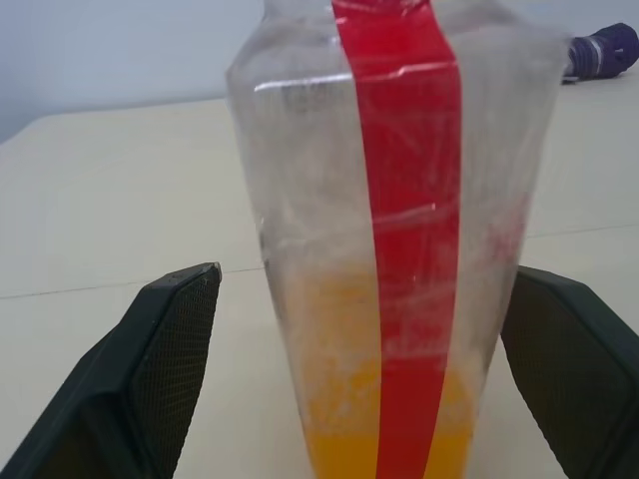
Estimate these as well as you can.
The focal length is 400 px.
How far apart are the spot at (25, 127) and the spot at (331, 303) in real space, point to point? Tell me briefly.
Answer: Looks like 25.5 inches.
How far apart are the spot at (577, 59) and the spot at (191, 367) in real space, point to point? Tell me briefly.
Answer: Looks like 21.1 inches.
How far apart are the spot at (160, 308) and the spot at (577, 60) in real space, point to point? Tell me briefly.
Answer: Looks like 21.2 inches.
Ranking the spot at (331, 303) and the spot at (577, 60) by distance from the camera, which comes out farther? Tell me briefly.
Answer: It would be the spot at (577, 60).
